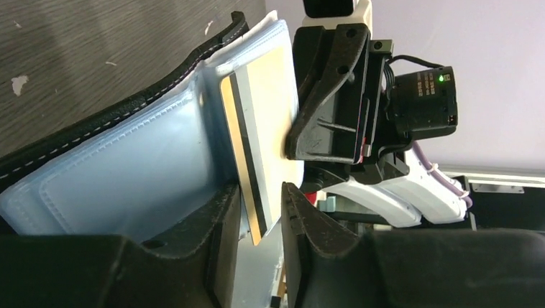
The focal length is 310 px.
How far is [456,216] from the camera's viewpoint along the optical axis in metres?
0.463

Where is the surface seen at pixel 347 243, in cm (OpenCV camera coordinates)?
(1.8, 2.1, 7.4)

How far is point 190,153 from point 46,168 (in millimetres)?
48

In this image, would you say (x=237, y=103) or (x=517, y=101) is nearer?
(x=237, y=103)

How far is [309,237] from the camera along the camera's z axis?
0.262 ft

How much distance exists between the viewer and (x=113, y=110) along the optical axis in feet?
0.303

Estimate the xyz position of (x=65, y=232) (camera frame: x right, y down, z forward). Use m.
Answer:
(-0.058, 0.022, 0.085)

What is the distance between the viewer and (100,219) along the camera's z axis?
0.093 meters

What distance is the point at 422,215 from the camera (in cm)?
48.9

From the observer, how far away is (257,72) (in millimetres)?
133

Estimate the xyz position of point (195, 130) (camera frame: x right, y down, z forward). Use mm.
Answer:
(-29, -9, 116)

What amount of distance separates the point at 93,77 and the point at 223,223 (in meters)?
0.147

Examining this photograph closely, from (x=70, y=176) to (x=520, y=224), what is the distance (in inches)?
39.99

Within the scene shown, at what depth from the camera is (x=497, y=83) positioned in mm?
628

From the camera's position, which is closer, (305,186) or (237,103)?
(237,103)

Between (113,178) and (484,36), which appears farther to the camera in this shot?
(484,36)

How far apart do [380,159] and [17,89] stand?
31.1 centimetres

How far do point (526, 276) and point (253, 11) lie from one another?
0.540 metres

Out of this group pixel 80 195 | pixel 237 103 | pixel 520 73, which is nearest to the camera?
pixel 80 195

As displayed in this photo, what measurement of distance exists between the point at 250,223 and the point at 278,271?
0.761 metres

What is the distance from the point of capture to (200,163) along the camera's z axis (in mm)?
123

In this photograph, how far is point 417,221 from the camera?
0.498 m

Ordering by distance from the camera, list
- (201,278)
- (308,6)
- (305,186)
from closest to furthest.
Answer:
(201,278) < (308,6) < (305,186)
